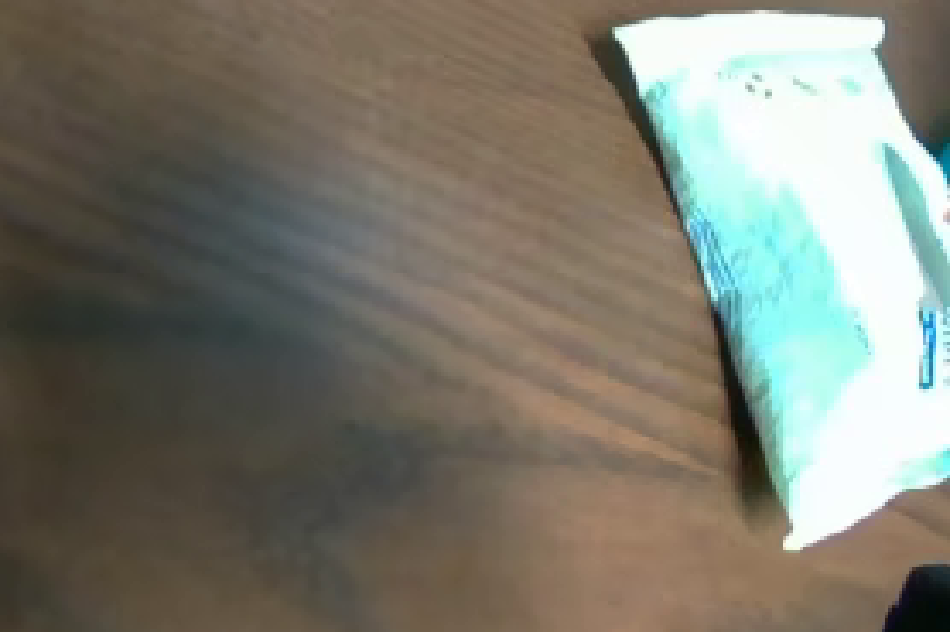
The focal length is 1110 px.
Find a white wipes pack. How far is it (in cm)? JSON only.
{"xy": [825, 230], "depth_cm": 23.8}
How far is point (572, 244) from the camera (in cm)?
25.2
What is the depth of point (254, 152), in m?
0.229
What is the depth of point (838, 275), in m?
0.233
